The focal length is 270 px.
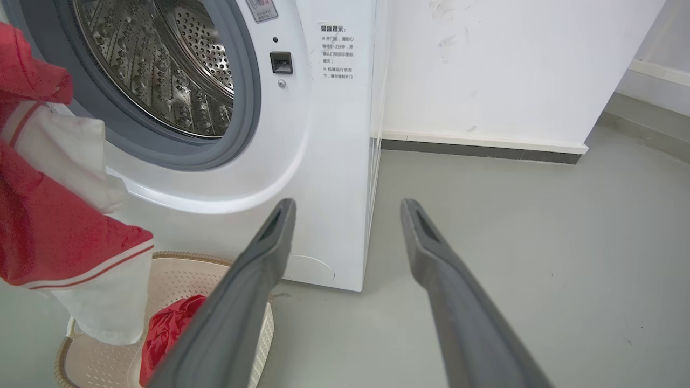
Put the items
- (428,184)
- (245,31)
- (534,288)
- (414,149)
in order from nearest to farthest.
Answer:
(245,31), (534,288), (428,184), (414,149)

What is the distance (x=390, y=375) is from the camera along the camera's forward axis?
0.47 meters

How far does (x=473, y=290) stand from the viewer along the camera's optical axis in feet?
0.23

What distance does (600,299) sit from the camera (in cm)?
54.2

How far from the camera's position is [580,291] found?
560mm

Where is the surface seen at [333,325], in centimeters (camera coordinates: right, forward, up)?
(-1.9, 53.5, -27.7)

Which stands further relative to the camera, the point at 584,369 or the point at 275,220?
the point at 584,369

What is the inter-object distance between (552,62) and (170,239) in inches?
41.56

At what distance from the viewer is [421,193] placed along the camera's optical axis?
816 mm

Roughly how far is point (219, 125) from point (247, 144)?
19.6 centimetres

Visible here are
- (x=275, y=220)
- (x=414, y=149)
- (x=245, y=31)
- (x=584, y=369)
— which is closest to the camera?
(x=275, y=220)

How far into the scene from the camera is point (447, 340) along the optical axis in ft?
0.22

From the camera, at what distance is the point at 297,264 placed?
1.718ft

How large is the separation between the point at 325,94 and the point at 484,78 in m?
0.70

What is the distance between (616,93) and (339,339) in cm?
158.2

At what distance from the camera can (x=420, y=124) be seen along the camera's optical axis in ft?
2.99

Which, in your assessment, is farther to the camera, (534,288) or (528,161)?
(528,161)

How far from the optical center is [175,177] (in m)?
0.44

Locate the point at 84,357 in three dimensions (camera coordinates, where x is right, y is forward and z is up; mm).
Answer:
(-412, 397, -268)

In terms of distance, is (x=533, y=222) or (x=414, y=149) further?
(x=414, y=149)

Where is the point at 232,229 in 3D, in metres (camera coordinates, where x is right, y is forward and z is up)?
(-0.201, 0.481, -0.072)

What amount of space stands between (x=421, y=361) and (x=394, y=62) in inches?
30.19

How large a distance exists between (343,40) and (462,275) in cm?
23.3
